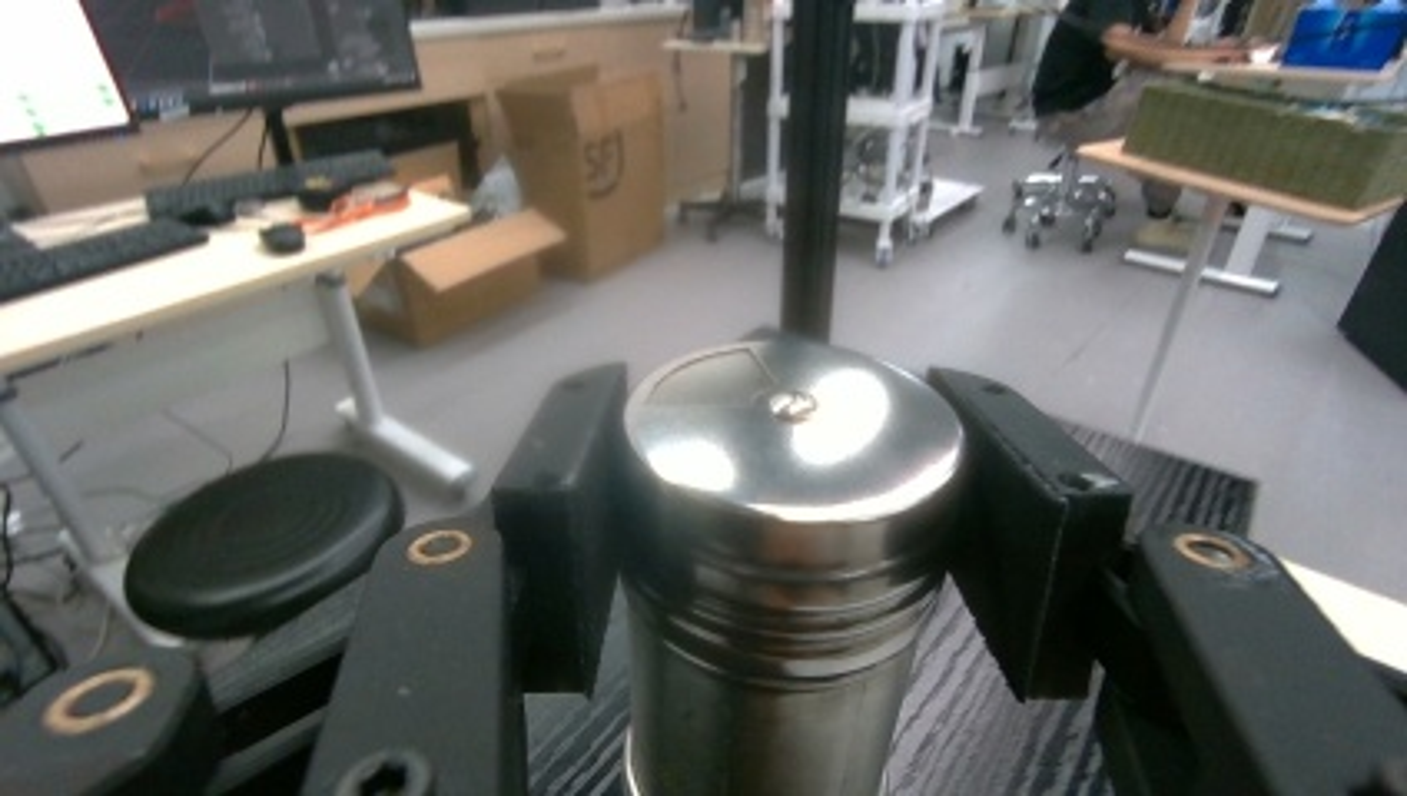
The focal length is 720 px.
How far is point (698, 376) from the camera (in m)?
0.09
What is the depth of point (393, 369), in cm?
205.0
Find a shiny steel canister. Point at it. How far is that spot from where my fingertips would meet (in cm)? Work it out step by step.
Where the fingertips would meet: pixel (766, 447), depth ≈ 11.4 cm
Shiny steel canister: pixel (794, 439), depth ≈ 7.4 cm
Ahead = object depth − fingertip depth = 7.4 − 11.4 = -4.0 cm
Right of the fingertips ≈ 0.0 cm
Down from the fingertips ≈ -0.3 cm
Total distance = √(ahead² + right² + down²) = √((-4.0)² + 0.0² + (-0.3)²) = 4.0 cm
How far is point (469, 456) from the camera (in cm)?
170.6
